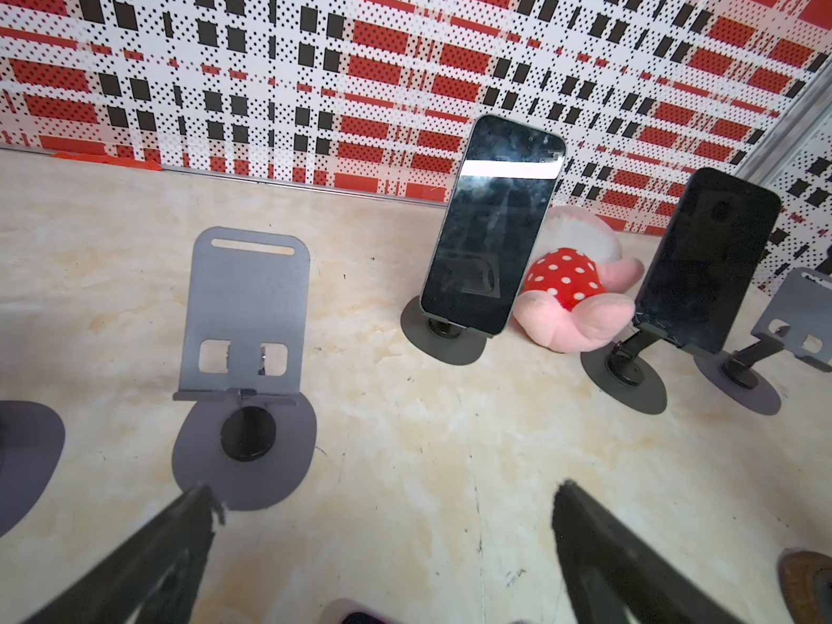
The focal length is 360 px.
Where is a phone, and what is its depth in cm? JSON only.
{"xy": [510, 168], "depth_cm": 26.4}
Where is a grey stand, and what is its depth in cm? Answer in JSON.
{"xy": [246, 437], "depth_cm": 22.3}
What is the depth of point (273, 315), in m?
0.188
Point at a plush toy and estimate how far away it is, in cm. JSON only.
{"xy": [574, 310], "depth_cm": 31.7}
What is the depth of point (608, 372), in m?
0.348
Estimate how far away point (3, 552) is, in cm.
16.7
